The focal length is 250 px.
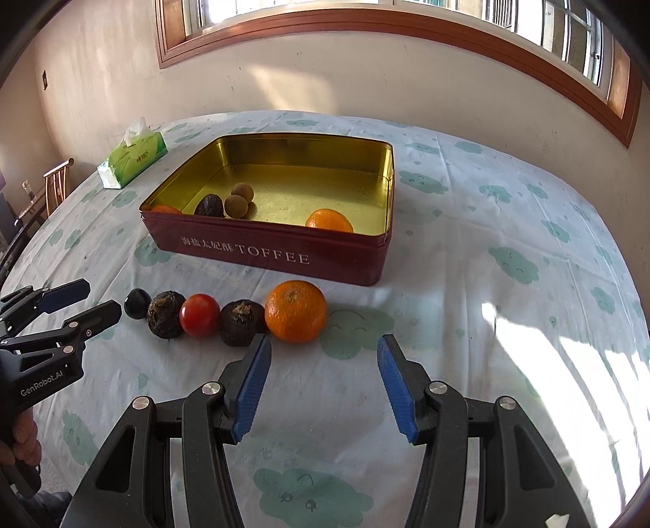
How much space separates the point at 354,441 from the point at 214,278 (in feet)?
0.54

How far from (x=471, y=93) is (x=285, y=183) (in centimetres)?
52.3

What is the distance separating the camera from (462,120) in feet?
1.50

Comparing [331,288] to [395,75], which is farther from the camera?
[395,75]

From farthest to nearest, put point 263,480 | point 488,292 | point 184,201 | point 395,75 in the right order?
1. point 395,75
2. point 184,201
3. point 488,292
4. point 263,480

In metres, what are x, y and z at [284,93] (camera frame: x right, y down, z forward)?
(-0.107, -0.513, 0.563)

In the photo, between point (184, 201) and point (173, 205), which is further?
point (184, 201)

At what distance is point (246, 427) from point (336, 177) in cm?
28.5

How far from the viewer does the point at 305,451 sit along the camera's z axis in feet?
0.40

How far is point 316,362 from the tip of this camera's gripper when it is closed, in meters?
0.04

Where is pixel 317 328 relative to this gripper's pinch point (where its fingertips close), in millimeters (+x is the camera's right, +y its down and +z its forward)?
(-4, -3, 24)

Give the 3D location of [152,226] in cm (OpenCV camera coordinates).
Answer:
(-16.5, -4.8, 19.7)

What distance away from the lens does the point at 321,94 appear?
540mm

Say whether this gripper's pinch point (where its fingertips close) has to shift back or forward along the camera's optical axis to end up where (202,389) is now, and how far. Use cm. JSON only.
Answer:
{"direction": "back", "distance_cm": 5.7}

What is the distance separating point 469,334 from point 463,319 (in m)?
0.01

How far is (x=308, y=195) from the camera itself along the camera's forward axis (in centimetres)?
27.0

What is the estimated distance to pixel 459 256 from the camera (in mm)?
211

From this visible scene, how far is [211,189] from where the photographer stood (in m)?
0.29

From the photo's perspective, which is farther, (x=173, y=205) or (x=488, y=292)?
(x=173, y=205)

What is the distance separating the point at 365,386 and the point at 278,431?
6.1 centimetres

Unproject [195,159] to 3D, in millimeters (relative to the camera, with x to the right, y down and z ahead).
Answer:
(-159, -144, 258)

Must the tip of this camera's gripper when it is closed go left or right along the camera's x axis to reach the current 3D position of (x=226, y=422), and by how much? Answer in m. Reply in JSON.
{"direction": "left", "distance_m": 0.030}

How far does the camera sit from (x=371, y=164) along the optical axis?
285 millimetres

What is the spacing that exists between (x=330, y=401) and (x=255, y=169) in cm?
29.9

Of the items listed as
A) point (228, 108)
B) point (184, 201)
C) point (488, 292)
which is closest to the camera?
point (488, 292)

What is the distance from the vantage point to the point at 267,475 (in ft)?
0.36

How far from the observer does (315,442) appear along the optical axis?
0.408 ft
